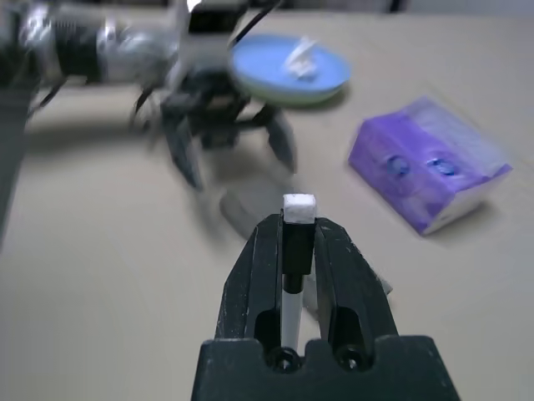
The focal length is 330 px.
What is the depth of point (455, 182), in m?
0.28
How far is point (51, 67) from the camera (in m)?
0.30
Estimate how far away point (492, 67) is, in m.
0.69
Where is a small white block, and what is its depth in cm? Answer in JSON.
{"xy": [299, 205], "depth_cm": 11.6}
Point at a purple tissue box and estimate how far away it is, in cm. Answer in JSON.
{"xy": [425, 160], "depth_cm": 30.2}
